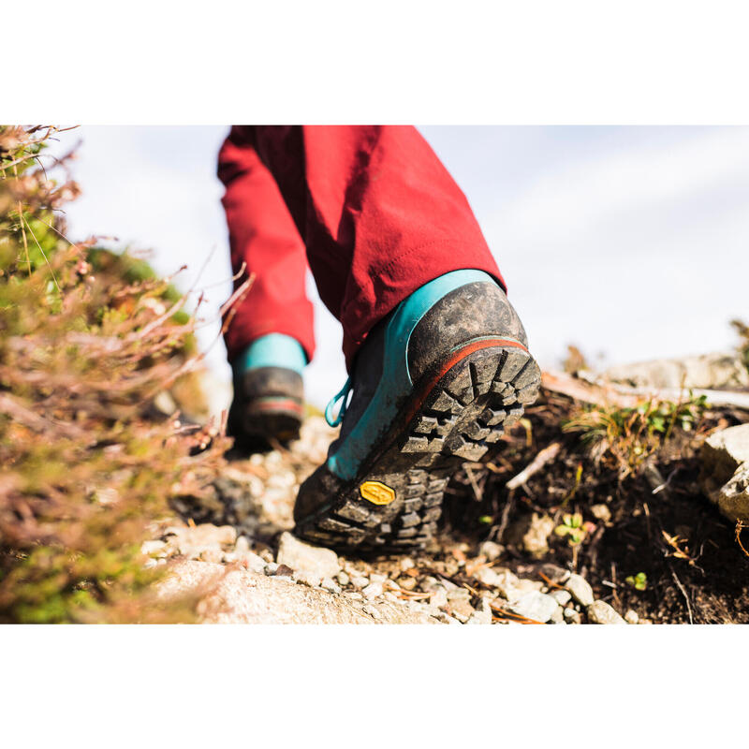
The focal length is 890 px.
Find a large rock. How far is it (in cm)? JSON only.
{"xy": [277, 599], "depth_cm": 56.7}
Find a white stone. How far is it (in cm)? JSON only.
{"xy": [307, 558], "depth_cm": 65.8}
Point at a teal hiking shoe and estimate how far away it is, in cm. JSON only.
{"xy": [418, 414], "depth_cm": 58.4}
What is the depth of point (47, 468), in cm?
46.6
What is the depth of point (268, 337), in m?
0.847
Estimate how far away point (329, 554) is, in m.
0.671
